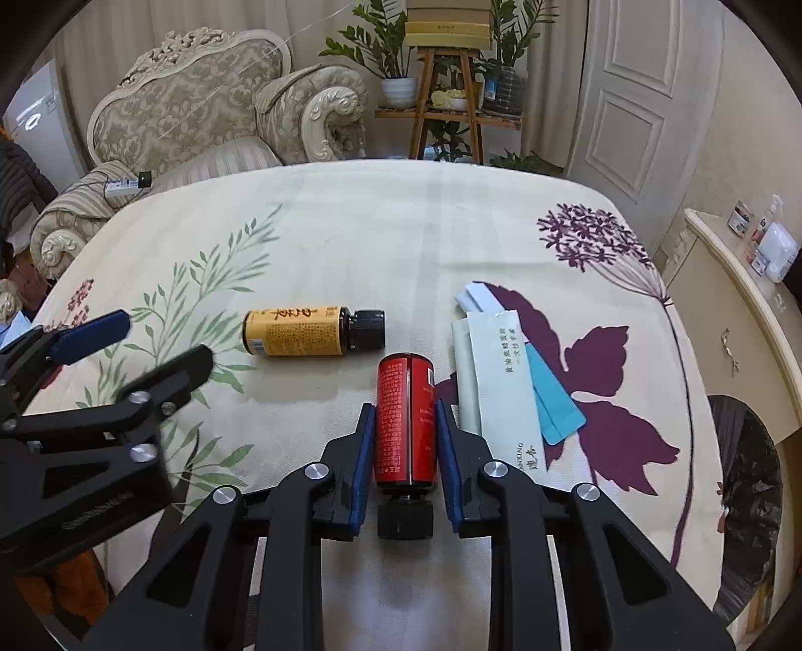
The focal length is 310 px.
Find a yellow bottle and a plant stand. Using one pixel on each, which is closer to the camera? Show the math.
Yellow bottle: pixel (296, 332), depth ≈ 13.8 cm
Plant stand: pixel (475, 117), depth ≈ 92.0 cm
Compare the depths: 13.8 < 92.0
Answer: yellow bottle
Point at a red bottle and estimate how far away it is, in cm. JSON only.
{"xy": [404, 391], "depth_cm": 11.2}
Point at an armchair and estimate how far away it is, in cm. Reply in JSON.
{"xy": [201, 115], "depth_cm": 88.8}
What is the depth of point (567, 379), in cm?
13.9
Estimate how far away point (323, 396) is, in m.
0.14
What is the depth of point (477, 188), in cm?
25.1
